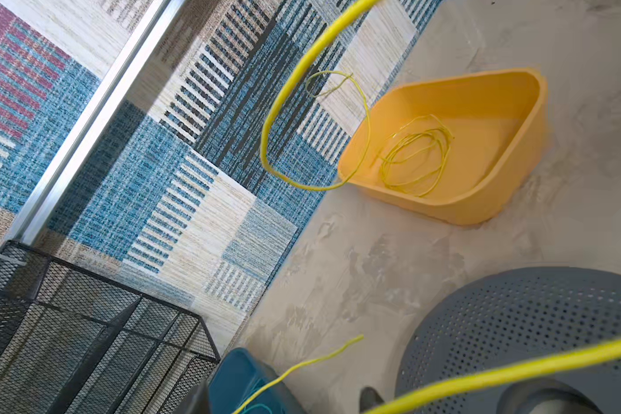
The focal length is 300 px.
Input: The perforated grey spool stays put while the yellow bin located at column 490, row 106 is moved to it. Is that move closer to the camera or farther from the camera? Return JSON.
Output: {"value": "closer"}
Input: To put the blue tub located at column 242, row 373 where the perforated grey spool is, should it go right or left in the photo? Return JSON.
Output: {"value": "right"}
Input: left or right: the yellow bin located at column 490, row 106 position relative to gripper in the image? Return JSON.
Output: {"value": "right"}
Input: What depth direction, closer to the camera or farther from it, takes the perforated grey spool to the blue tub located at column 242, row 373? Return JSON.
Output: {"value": "farther"}
